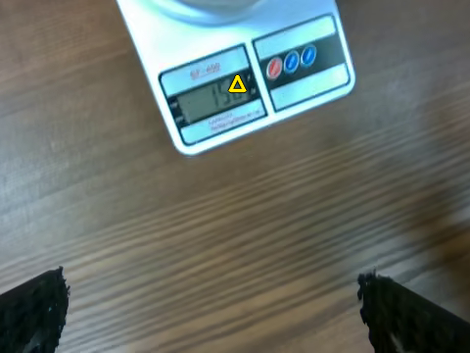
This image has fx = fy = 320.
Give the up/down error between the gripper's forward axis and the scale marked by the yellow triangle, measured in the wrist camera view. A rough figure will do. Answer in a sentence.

In tool coordinates, the vertical delta from the gripper's pointing axis to the scale marked by the yellow triangle is 3 cm up.

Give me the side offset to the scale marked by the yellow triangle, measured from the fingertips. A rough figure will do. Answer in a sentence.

To line the gripper up with the scale marked by the yellow triangle, it needs to move 1 cm right.

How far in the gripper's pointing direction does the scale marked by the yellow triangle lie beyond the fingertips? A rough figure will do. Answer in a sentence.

In the pointing direction, the distance still to close between the jaws and the scale marked by the yellow triangle is 17 cm.

